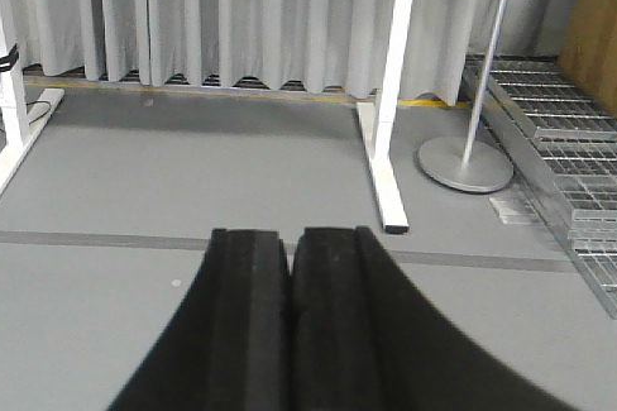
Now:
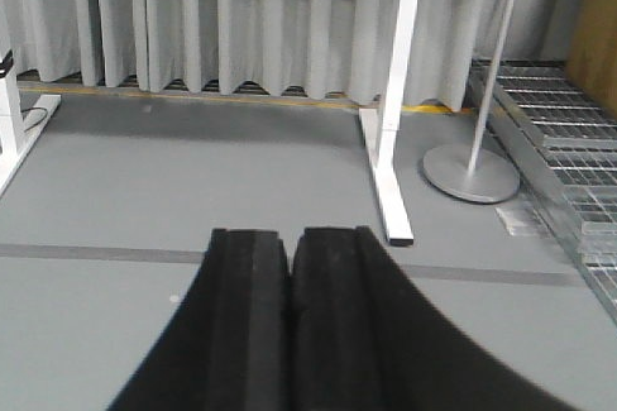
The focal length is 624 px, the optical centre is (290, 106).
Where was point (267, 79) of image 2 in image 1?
[266, 73]
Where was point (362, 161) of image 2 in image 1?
[359, 153]
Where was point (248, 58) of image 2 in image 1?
[248, 53]
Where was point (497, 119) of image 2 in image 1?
[491, 112]
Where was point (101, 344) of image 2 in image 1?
[106, 325]
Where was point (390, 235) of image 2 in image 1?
[385, 223]
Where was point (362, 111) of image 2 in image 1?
[359, 105]
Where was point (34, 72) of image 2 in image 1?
[38, 67]
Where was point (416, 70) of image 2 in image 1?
[413, 64]
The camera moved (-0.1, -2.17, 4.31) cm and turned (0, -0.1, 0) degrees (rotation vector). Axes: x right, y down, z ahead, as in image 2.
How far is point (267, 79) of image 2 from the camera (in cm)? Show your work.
In image 1: (266, 73)
Lens distortion: small
Without the rotation = (266, 73) rotated by (0, 0.1, 0) degrees = (267, 73)
Parallax in y = 73 − 79 = -6 px, too small to triangulate
Estimated depth ≈ 217.7 cm
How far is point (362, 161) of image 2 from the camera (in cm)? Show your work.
In image 1: (359, 153)
Lens distortion: small
Without the rotation = (359, 153) rotated by (0, 0.1, 0) degrees = (360, 153)
Parallax in y = 153 − 161 = -8 px, too small to triangulate
Estimated depth ≈ 189.7 cm
